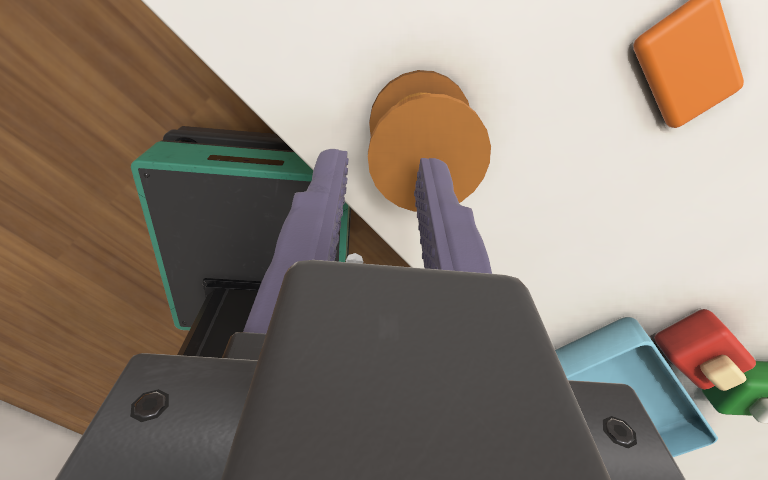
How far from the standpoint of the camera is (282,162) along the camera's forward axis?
0.772 m

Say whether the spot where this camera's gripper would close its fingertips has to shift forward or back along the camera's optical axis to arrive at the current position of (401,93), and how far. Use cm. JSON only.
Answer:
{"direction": "forward", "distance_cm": 4.5}

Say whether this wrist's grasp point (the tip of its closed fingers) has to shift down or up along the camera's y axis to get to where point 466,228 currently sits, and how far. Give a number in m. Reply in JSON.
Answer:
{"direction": "down", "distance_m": 0.024}

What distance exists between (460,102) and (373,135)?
3.9 centimetres

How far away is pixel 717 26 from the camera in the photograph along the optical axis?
0.626ft

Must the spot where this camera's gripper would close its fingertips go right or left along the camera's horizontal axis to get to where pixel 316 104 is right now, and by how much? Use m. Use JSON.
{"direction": "left", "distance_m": 0.036}

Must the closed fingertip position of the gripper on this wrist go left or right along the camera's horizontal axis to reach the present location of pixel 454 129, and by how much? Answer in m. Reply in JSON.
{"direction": "right", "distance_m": 0.031}

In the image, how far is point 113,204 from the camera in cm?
104.5

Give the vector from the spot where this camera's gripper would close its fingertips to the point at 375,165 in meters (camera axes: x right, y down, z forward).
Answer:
(-0.003, -0.007, 0.019)

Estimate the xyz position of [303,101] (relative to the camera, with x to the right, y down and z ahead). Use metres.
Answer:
(-0.043, -0.075, 0.218)

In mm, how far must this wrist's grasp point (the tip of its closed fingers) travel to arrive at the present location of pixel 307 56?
85

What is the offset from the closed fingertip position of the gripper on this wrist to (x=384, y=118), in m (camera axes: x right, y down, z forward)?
(0.001, -0.024, 0.007)

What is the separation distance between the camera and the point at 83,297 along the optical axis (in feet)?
4.017

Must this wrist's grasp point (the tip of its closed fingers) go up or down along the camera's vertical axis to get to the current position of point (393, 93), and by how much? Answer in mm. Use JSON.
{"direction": "up", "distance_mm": 49}

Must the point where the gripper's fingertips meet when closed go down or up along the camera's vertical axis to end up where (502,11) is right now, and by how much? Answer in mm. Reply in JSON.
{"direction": "up", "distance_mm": 82}

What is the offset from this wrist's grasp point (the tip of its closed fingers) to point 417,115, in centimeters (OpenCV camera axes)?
(1.5, -2.5, 0.6)

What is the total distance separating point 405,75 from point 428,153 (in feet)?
0.169

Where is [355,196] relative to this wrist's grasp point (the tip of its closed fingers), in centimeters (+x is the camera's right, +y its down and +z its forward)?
(-1.7, 0.1, 8.4)

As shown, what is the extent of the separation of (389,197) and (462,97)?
0.069 metres

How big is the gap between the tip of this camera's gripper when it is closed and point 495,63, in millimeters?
95
